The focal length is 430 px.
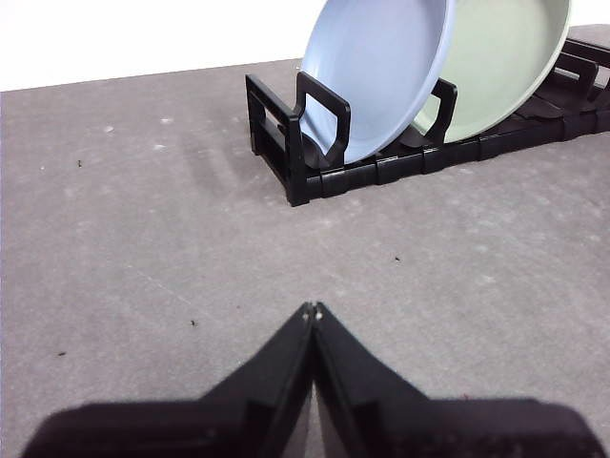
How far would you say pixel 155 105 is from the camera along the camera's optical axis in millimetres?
553

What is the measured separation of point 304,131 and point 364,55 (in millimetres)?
90

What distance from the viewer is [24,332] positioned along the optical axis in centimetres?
25.7

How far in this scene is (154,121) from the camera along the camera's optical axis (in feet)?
1.684

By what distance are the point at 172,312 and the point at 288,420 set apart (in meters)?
0.200

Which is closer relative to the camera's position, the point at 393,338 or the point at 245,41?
the point at 393,338

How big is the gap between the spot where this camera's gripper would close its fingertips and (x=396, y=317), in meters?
0.143

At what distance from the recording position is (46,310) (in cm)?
27.1

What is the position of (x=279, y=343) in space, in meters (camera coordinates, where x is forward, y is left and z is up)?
(0.102, 0.008, -0.027)

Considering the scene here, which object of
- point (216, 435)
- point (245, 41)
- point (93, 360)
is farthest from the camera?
point (245, 41)

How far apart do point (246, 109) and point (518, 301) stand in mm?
397

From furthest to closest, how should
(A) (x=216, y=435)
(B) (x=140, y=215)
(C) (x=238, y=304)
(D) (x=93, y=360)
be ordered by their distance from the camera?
(B) (x=140, y=215) > (C) (x=238, y=304) > (D) (x=93, y=360) > (A) (x=216, y=435)

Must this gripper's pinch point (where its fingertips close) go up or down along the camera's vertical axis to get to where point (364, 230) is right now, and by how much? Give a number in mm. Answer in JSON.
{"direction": "up", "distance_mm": 26}

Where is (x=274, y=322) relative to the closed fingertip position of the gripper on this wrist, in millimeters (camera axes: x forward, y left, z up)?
(130, 23, -29)

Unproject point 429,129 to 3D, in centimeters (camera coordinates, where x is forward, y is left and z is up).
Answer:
(41.0, -11.1, 9.5)

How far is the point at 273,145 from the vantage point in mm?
404

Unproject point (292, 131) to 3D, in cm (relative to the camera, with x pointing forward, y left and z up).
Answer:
(33.3, 1.6, 7.6)

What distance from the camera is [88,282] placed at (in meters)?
0.291

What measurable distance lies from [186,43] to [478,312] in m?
0.592

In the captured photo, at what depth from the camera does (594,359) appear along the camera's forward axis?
0.238 meters

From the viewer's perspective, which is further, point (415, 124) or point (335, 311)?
point (415, 124)

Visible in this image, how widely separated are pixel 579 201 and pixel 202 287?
31.5cm

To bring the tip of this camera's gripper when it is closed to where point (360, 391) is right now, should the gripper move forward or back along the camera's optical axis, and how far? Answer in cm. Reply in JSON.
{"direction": "back", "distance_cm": 5.2}

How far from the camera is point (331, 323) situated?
0.114 meters

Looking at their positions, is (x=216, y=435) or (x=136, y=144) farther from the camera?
(x=136, y=144)

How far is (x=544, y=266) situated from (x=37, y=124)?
0.542m

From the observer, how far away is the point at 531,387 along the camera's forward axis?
22.5cm
